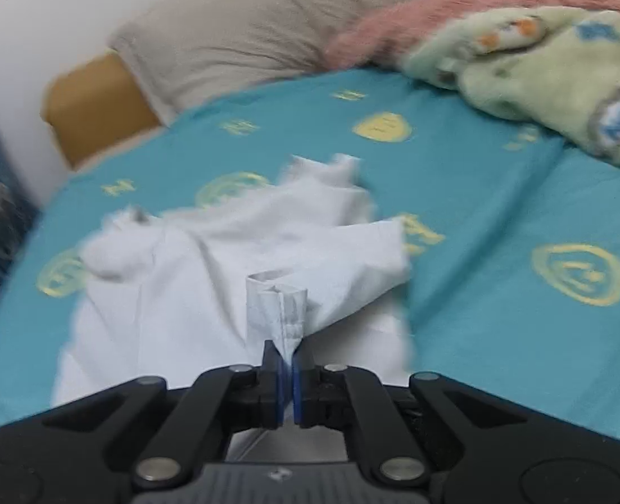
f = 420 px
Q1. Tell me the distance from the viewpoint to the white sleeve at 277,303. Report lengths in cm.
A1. 14.5 cm

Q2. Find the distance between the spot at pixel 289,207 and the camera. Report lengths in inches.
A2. 12.0 in

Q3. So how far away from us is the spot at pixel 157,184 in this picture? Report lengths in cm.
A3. 52.5 cm

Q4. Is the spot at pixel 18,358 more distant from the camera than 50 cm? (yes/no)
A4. No

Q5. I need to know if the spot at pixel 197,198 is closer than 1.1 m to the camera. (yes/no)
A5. Yes

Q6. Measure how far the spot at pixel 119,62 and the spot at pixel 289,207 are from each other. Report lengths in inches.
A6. 28.0 in

